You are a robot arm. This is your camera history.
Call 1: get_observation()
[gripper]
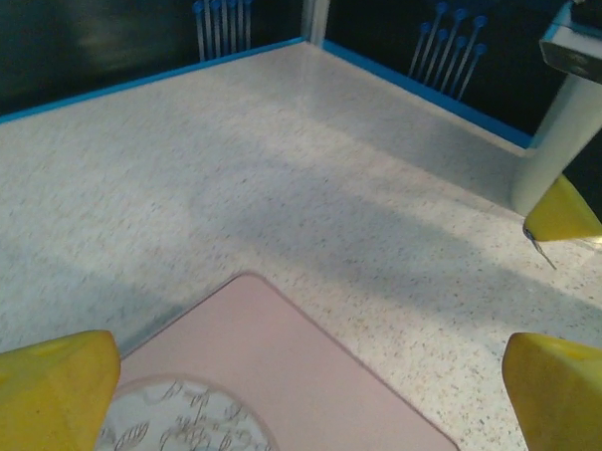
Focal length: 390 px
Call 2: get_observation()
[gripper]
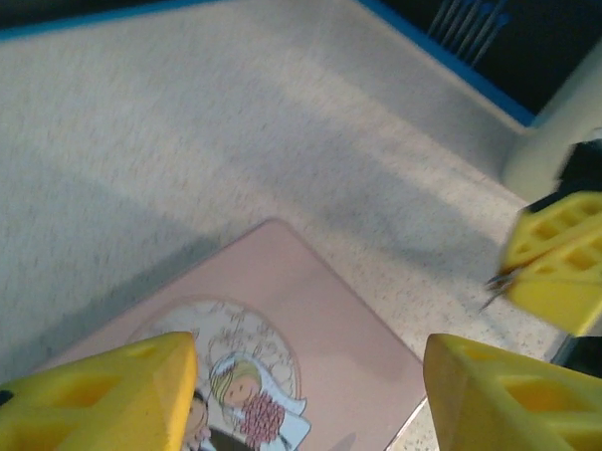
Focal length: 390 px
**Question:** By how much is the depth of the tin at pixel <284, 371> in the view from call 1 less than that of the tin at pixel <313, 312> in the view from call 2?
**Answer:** 6 centimeters.

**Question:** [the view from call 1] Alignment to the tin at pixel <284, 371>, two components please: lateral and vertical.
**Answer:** Left: 1 centimeter, down: 11 centimeters.

